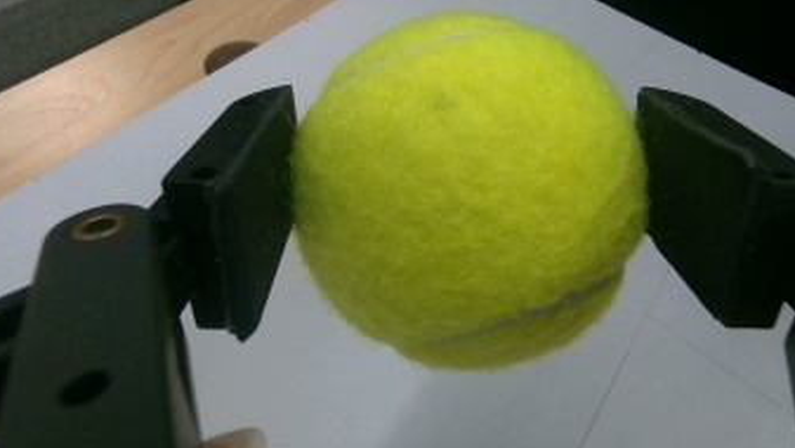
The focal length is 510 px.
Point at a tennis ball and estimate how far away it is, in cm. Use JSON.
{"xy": [470, 175], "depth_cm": 8.5}
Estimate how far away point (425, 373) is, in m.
0.24
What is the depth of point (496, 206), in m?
0.09
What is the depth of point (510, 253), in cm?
8.6
